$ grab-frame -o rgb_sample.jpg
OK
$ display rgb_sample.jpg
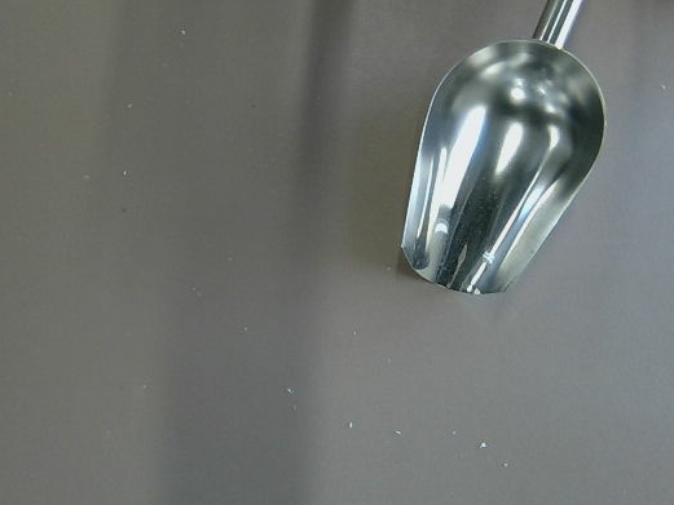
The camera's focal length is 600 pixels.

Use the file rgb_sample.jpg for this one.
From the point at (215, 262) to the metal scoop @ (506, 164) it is 18.7 cm.
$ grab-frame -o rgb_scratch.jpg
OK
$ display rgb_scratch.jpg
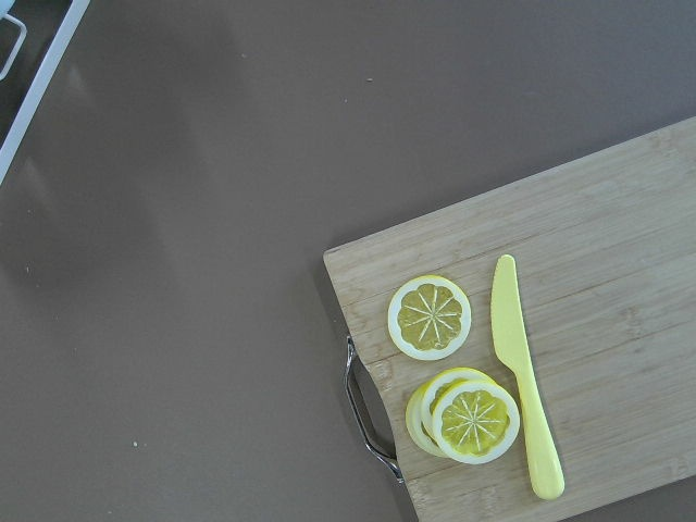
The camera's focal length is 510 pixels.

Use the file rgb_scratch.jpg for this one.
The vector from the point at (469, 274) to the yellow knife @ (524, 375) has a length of 7.9 cm.
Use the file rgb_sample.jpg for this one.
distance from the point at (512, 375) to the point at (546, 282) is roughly 6.1 cm
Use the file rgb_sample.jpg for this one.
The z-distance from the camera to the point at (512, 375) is 36.5 cm.
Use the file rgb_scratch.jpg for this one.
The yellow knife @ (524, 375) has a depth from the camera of 34.8 cm.
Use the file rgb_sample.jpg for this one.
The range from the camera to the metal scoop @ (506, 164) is 34.9 cm.
